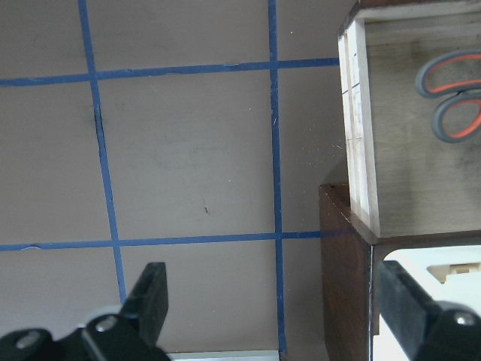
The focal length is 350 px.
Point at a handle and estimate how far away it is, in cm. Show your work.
Location: (464, 98)
Edge pixels: (456, 95), (456, 142)
Apparent size = 142 - 95 = 47 px
True size ≈ 4.7 cm
Depth = focal length * true size / apparent size = 350 * 4.7 / 47 = 35.0 cm
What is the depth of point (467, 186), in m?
0.36
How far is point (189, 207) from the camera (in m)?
0.49
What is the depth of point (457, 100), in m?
0.35
